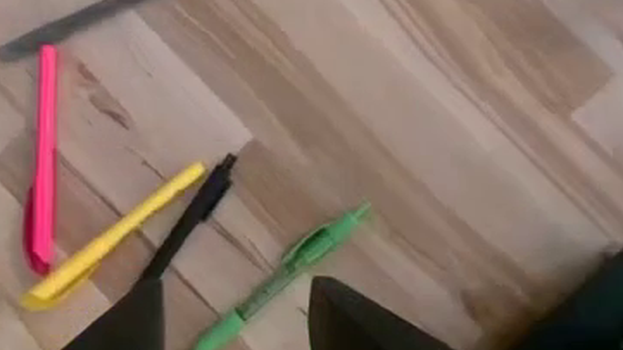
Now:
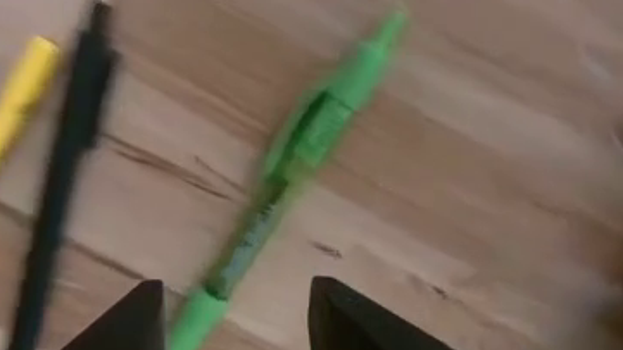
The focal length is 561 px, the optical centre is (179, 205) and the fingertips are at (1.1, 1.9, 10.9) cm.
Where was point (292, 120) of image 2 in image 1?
[304, 238]
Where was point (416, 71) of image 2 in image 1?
[370, 235]
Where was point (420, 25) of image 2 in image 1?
[376, 213]
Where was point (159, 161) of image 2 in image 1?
[233, 239]
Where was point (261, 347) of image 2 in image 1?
out of view
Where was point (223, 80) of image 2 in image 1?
[277, 209]
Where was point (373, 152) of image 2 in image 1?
[340, 267]
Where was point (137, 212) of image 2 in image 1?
[212, 261]
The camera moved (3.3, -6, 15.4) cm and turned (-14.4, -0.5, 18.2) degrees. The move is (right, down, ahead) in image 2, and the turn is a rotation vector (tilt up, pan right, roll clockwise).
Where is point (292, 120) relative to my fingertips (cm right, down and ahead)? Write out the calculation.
In image 1: (304, 238)
Lens distortion: small
With the camera's turn undone = (304, 238) rotated by (14.4, 0.5, -18.2) degrees = (294, 55)
Shift in y = 55 - 120 = -65 px
Pixels from centre = 55 - 205 = -150 px
Depth = (focal length × move down - pixels from centre × move ahead) / shift = (561 × (-6) - (-150) × 15.4) / (-65) = (-3366 - (-2310)) / (-65) = -1056 / (-65) = 16.2 cm
Right of the camera = (x - centre x) × depth / focal length = (292 - 179) × 16.2 / 561 = 3.3 cm
Down from the camera = (y - centre y) × depth / focal length = (120 - 205) × 16.2 / 561 = -2.5 cm
From the fingertips = (right, down, depth) - fingertips = (3.3, -2.5, 16.2) - (1.1, 1.9, 10.9) = (2.2, -4.4, 5.3) cm
Is that point where the fingertips would close? no
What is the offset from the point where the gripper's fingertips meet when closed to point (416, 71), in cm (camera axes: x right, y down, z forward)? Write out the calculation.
In image 1: (370, 235)
Lens distortion: small
With the camera's turn undone = (370, 235) rotated by (14.4, 0.5, -18.2) degrees = (359, 30)
Shift in x = 359 - 416 = -57 px
Pixels from centre = 359 - 179 = 180 px
Depth = (focal length × move right - pixels from centre × move ahead) / shift = (561 × 3.3 - 180 × 15.4) / (-57) = (1851.3 - 2772) / (-57) = -920.7 / (-57) = 16.2 cm
Right of the camera = (x - centre x) × depth / focal length = (416 - 179) × 16.2 / 561 = 6.8 cm
Down from the camera = (y - centre y) × depth / focal length = (71 - 205) × 16.2 / 561 = -3.9 cm
From the fingertips = (right, down, depth) - fingertips = (6.8, -3.9, 16.2) - (1.1, 1.9, 10.9) = (5.7, -5.8, 5.3) cm
Is that point where the fingertips would close? no
